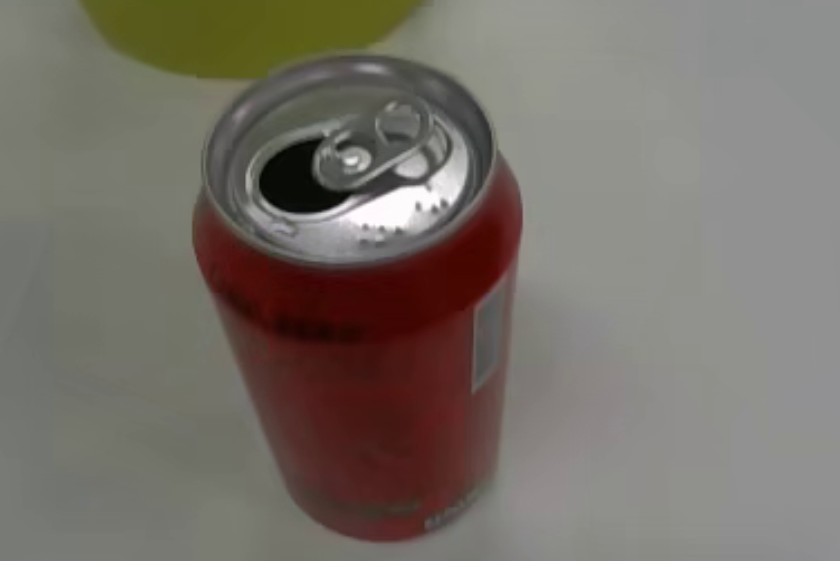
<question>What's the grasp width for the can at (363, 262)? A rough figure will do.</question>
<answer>6 centimetres</answer>
